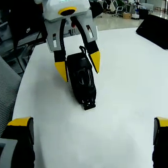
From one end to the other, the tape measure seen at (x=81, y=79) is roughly 11.0 cm.
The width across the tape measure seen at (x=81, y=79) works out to 4.2 cm.
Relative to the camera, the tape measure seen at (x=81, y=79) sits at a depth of 18.6 cm.
